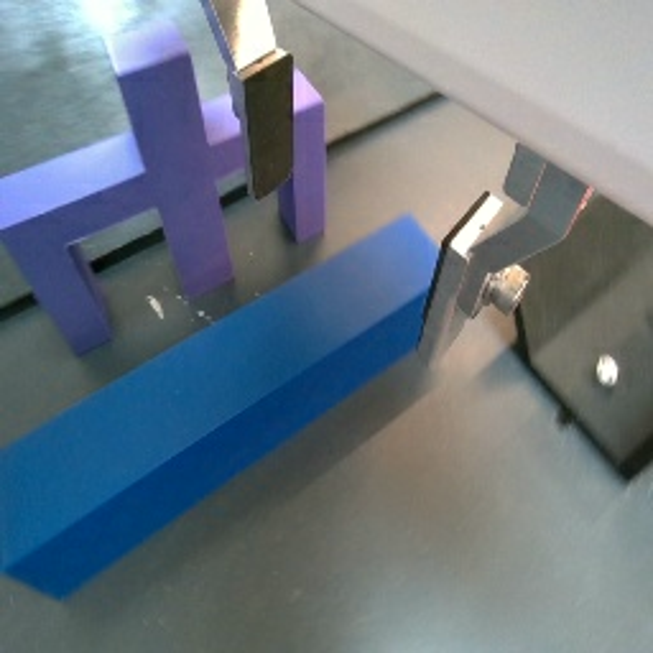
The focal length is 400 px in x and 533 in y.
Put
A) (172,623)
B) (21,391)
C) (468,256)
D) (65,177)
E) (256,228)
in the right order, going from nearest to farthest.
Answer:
(468,256)
(172,623)
(65,177)
(21,391)
(256,228)

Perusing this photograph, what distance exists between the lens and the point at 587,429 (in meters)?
0.187

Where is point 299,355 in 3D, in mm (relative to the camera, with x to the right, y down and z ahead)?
(-8, 8, 170)

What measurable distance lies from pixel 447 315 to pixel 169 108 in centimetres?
13.3

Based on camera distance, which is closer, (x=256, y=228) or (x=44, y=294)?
(x=44, y=294)

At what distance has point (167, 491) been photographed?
160mm

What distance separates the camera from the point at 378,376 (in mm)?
208

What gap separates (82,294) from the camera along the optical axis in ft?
0.654

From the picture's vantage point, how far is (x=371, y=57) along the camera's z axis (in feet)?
0.982

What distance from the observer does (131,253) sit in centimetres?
25.3

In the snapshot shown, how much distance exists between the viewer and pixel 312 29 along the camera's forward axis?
280 mm

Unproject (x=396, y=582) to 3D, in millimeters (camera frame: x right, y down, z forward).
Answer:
(32, 78, 162)

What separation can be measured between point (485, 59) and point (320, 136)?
16.7cm

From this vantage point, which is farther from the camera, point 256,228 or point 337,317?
point 256,228

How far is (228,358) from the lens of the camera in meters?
0.170

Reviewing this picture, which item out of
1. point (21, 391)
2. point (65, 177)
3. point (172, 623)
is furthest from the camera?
point (21, 391)

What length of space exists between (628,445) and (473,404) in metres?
0.068

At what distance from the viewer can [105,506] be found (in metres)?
0.144

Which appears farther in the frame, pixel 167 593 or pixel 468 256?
pixel 167 593

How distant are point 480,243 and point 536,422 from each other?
11.9 cm

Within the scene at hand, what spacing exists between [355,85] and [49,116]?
0.200 m

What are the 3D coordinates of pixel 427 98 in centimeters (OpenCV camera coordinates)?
(8.9, -14.2, 32.6)

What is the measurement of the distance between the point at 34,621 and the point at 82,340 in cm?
10.1
